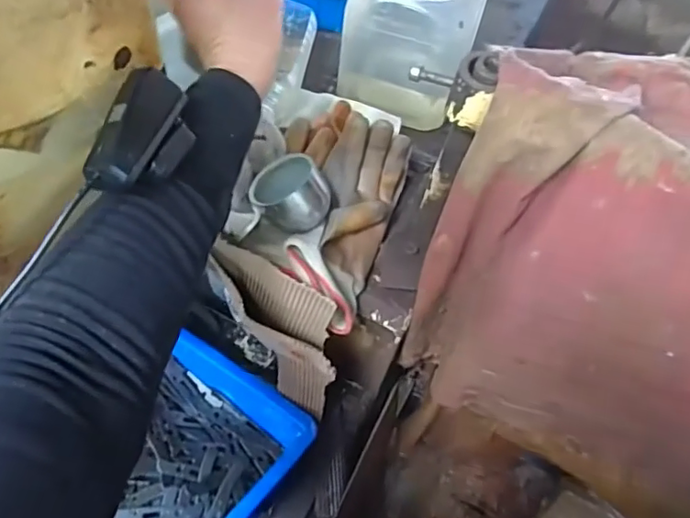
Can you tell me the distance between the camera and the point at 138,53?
33.6 cm

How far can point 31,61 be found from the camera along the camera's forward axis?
0.265 meters

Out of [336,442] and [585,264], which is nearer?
[585,264]

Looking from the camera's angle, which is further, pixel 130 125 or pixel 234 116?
pixel 234 116

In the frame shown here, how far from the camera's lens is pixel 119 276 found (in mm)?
289

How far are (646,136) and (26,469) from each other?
1.268 feet

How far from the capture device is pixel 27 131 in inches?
11.18

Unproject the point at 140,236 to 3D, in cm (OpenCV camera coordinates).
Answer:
(-11.3, -1.3, 30.4)

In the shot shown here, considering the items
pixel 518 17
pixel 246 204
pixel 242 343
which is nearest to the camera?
pixel 246 204

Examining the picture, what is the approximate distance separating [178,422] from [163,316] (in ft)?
1.330

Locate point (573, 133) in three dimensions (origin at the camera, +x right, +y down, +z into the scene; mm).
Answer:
(147, -82, 374)

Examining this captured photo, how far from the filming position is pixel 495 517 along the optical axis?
0.655 metres

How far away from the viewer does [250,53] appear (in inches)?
14.13

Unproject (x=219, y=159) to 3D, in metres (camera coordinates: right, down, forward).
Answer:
(-0.078, -0.062, 0.342)

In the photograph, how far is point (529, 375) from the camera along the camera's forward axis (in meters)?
0.421

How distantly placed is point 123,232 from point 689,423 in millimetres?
377

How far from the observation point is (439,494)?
66.7cm

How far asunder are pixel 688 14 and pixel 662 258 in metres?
1.978

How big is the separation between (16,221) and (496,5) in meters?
0.700

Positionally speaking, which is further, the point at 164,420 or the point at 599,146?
the point at 164,420

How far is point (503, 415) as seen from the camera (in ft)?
1.497

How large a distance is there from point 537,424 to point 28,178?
39.1 cm

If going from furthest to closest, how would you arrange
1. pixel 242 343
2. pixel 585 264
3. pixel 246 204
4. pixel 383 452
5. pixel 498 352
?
pixel 242 343
pixel 383 452
pixel 246 204
pixel 498 352
pixel 585 264
